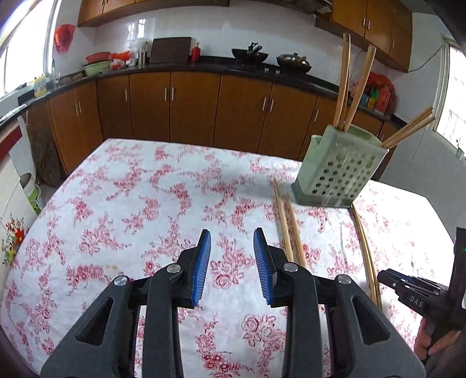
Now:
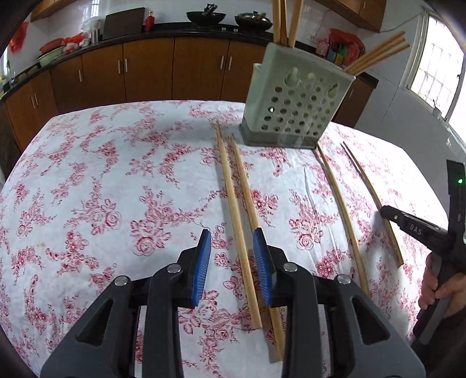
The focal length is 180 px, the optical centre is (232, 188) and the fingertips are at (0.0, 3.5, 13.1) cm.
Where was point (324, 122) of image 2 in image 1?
[360, 187]
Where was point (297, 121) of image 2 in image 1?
[339, 187]
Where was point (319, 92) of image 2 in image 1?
[359, 164]
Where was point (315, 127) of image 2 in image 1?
[352, 191]
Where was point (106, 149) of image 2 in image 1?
[178, 192]
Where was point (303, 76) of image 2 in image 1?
[349, 153]
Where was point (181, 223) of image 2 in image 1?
[251, 266]
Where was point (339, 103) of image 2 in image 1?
[374, 170]
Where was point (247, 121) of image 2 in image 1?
[301, 184]
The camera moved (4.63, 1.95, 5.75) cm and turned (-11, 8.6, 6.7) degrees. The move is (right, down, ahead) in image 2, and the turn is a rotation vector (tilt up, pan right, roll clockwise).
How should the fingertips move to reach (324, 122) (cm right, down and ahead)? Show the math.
Same point in image 1: (360, 187)
Lens distortion: too large to triangulate
Depth ≈ 23.8 cm
Right of the camera ≈ 14.1 cm
Down from the camera ≈ -10.3 cm
Offset = (right, down, depth) - fingertips = (14.1, -10.3, 23.8) - (0.0, 3.5, 13.1) = (14.1, -13.8, 10.7) cm
Between the fingers? no
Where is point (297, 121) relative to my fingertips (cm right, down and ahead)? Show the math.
Same point in image 1: (339, 187)
Lens distortion: too large to triangulate
Depth ≈ 23.0 cm
Right of the camera ≈ 9.1 cm
Down from the camera ≈ -9.6 cm
Offset = (right, down, depth) - fingertips = (9.1, -9.6, 23.0) - (0.0, 3.5, 13.1) = (9.1, -13.1, 9.9) cm
Between the fingers? no
